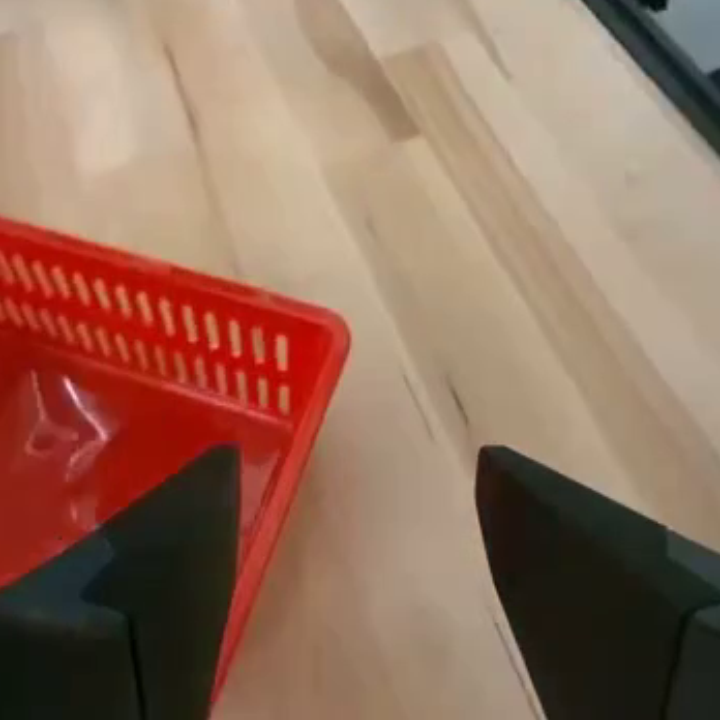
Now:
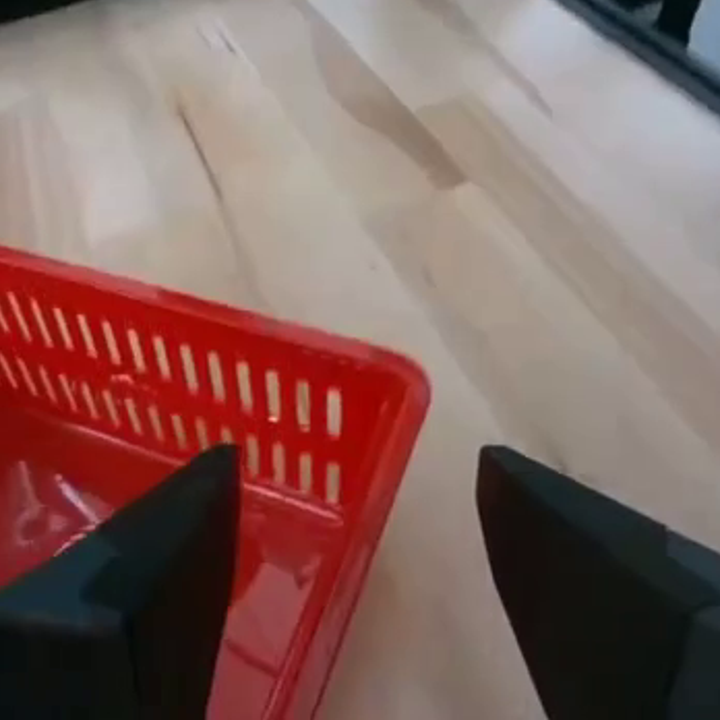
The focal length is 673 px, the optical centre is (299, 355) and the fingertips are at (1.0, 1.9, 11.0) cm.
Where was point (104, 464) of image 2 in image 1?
[98, 385]
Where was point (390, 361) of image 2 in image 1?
[324, 317]
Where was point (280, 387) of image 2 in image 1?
[240, 332]
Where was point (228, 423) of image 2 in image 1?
[200, 355]
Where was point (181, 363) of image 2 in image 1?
[160, 311]
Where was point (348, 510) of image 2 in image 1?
[293, 422]
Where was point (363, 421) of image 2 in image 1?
[304, 358]
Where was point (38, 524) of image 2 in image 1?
[45, 439]
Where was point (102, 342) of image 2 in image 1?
[94, 294]
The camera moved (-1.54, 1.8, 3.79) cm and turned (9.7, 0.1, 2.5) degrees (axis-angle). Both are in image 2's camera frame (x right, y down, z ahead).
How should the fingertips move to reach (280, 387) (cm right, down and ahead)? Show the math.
In image 1: (240, 332)
Lens distortion: small
Corrected for the turn = (240, 332) rotated by (-9.7, -0.1, -2.5) degrees = (240, 449)
Disparity in y = 449 - 387 = 62 px
Pixels from centre = 449 - 355 = 94 px
Depth = (focal length * move down - pixels from centre * move ahead) / disparity = (673 * 1.8 - 94 * 3.79) / 62 = (1211.4 - 356.26) / 62 = 855.14 / 62 = 13.8 cm
Right of the camera = (x - centre x) * depth / focal length = (280 - 299) * 13.8 / 673 = -0.4 cm
Down from the camera = (y - centre y) * depth / focal length = (387 - 355) * 13.8 / 673 = 0.7 cm
Offset = (right, down, depth) - fingertips = (-0.4, 0.7, 13.8) - (1.0, 1.9, 11.0) = (-1.4, -1.2, 2.8) cm
Between the fingers? no
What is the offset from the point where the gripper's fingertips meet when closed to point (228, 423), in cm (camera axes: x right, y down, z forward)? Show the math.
In image 1: (200, 355)
Lens distortion: small
Corrected for the turn = (200, 355) rotated by (-9.7, -0.1, -2.5) degrees = (200, 474)
Disparity in y = 474 - 423 = 51 px
Pixels from centre = 474 - 355 = 119 px
Depth = (focal length * move down - pixels from centre * move ahead) / disparity = (673 * 1.8 - 119 * 3.79) / 51 = (1211.4 - 451.01) / 51 = 760.39 / 51 = 14.9 cm
Right of the camera = (x - centre x) * depth / focal length = (228 - 299) * 14.9 / 673 = -1.6 cm
Down from the camera = (y - centre y) * depth / focal length = (423 - 355) * 14.9 / 673 = 1.5 cm
Offset = (right, down, depth) - fingertips = (-1.6, 1.5, 14.9) - (1.0, 1.9, 11.0) = (-2.6, -0.4, 3.9) cm
Between the fingers? no
